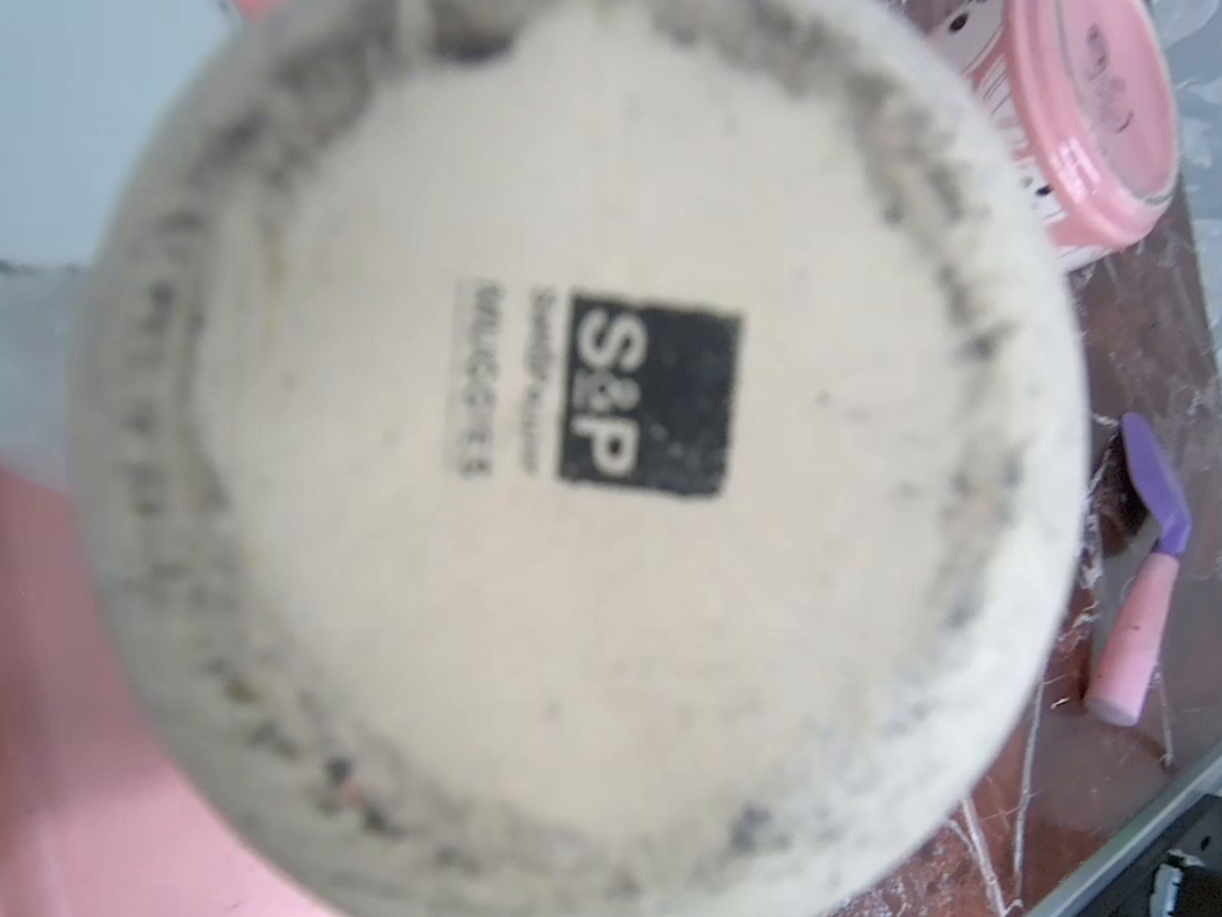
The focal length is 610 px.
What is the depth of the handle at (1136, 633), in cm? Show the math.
Actual size ≈ 10.7 cm
Edges: (1107, 722), (1163, 553)
Size in pixels = sqrt((1163 - 1107)^2 + (722 - 553)^2) = 178 px
Depth = focal length * actual size / size in pixels = 610 * 10.7 / 178 = 36.7 cm
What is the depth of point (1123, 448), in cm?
40.8
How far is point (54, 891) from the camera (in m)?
0.139
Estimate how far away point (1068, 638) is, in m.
0.357
